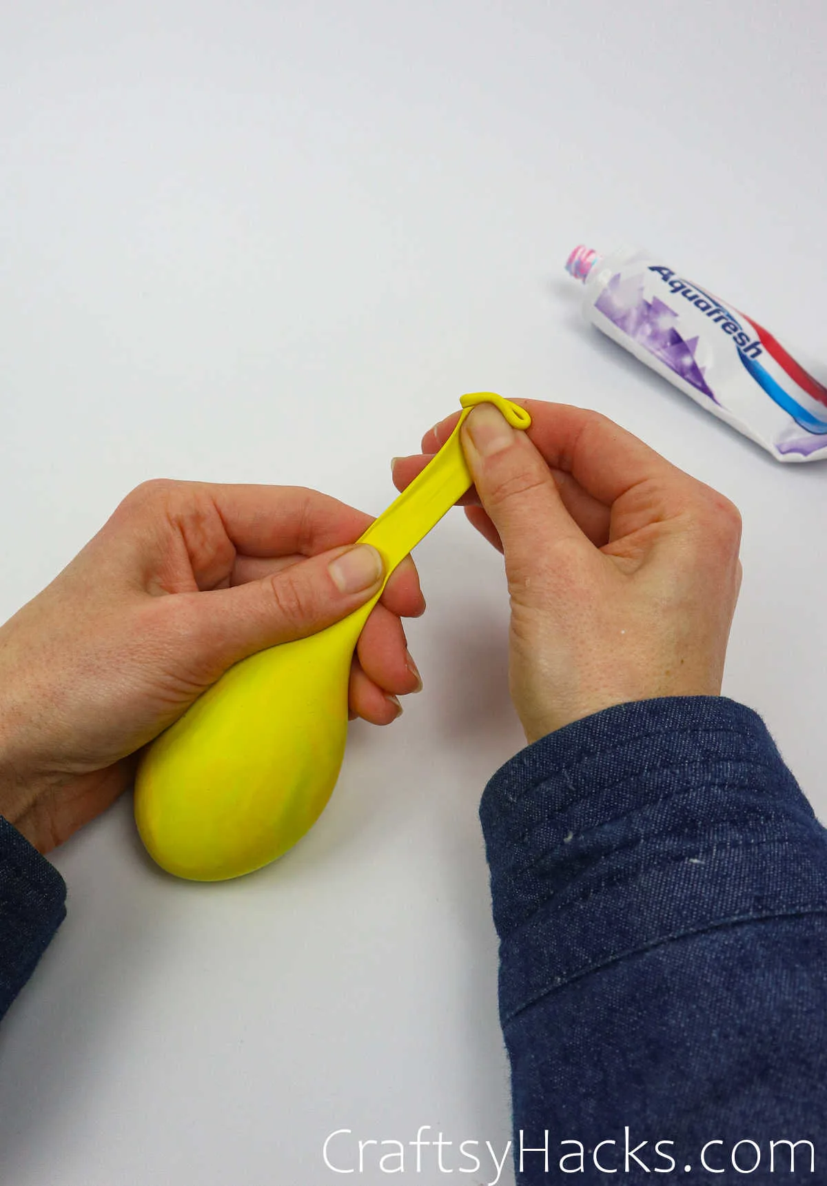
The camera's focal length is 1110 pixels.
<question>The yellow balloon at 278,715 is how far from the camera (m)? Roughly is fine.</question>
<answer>0.33 m</answer>
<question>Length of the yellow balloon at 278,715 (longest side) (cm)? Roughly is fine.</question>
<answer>17 cm</answer>
